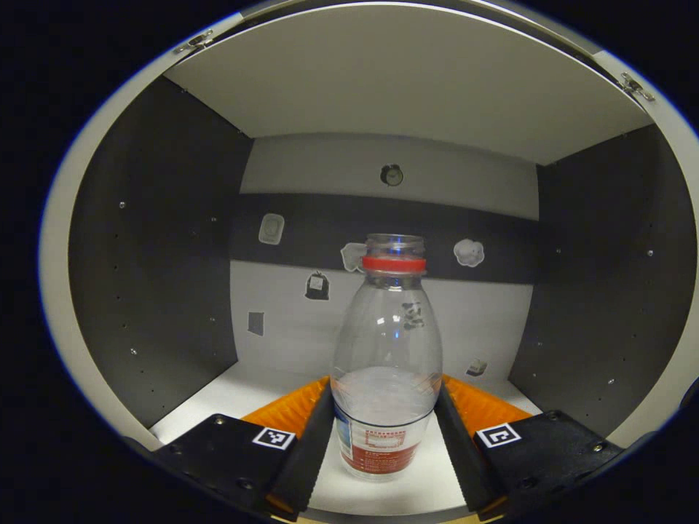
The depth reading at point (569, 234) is 20 cm.
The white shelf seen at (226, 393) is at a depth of 25 cm.
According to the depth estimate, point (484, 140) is 24 cm from the camera.
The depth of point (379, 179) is 30 cm.
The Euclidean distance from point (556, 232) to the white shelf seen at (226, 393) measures 54 cm.
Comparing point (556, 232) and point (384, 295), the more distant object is point (556, 232).
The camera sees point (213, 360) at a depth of 28 cm.
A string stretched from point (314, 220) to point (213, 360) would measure 28 cm.
